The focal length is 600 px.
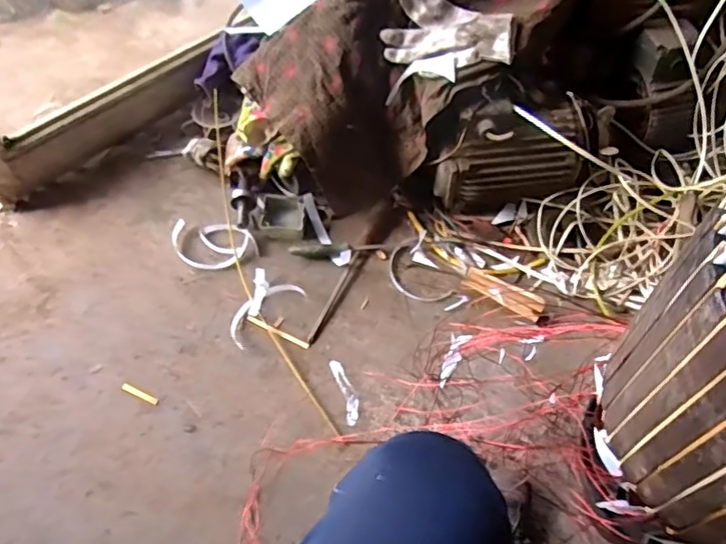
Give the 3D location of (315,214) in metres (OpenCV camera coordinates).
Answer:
(-0.081, -0.099, 1.050)

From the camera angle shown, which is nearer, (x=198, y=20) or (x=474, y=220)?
(x=474, y=220)

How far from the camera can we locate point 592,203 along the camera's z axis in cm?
102.8

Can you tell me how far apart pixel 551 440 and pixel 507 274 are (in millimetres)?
295

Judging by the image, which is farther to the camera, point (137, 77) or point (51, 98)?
point (51, 98)

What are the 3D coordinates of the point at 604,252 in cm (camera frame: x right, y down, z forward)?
(39.8, -3.2, 97.0)

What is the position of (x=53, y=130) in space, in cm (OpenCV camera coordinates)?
(-52.6, -24.1, 106.2)

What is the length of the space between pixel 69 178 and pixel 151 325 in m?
0.350

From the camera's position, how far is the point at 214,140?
1104 mm

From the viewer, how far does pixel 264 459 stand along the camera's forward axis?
2.676 feet

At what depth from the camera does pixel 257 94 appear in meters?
0.913

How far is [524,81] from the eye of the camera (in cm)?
91.4

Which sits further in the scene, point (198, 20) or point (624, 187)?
point (198, 20)

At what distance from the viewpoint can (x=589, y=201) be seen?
40.55 inches

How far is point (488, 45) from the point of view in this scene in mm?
888

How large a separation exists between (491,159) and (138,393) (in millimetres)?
647

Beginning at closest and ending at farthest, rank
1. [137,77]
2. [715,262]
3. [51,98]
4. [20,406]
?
1. [715,262]
2. [20,406]
3. [137,77]
4. [51,98]

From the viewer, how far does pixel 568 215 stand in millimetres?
988

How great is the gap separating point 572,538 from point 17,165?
104.6cm

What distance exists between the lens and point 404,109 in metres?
0.951

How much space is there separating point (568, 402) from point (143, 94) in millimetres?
902

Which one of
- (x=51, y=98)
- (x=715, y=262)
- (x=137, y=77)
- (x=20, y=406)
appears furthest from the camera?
(x=51, y=98)

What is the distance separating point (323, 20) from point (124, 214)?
49.6 centimetres
